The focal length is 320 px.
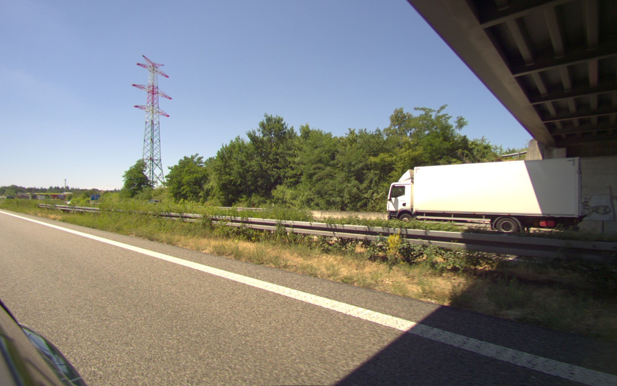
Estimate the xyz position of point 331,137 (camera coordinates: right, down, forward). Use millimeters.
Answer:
(3622, -6819, 41170)

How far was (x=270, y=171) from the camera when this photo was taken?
4580 cm

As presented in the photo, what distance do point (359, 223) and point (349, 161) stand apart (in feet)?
87.6

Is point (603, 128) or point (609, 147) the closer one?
point (603, 128)

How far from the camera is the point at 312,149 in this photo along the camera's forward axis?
3784 cm

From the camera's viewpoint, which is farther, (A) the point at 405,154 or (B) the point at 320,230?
(A) the point at 405,154

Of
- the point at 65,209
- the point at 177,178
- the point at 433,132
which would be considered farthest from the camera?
the point at 177,178

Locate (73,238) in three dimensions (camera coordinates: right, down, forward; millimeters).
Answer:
(-8393, 1642, 11664)

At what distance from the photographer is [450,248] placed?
19.6 feet

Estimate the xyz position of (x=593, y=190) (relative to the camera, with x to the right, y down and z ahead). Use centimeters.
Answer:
(1206, -6, 1335)

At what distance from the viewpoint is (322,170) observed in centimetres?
3793

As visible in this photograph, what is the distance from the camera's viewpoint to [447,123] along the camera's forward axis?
101ft

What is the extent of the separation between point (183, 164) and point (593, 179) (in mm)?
57960

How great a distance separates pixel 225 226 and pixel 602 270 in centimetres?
882

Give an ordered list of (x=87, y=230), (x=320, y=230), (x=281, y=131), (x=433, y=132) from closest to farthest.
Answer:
(x=320, y=230), (x=87, y=230), (x=433, y=132), (x=281, y=131)

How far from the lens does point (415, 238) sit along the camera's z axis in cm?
627

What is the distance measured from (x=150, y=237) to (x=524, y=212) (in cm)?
1605

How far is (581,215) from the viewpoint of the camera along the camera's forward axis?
44.6ft

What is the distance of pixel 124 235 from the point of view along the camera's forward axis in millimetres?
12234

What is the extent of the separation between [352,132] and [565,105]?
2500 centimetres

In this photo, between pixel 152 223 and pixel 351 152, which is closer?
pixel 152 223

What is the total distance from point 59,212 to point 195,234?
927 inches

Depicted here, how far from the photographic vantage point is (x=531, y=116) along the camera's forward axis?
50.4 feet
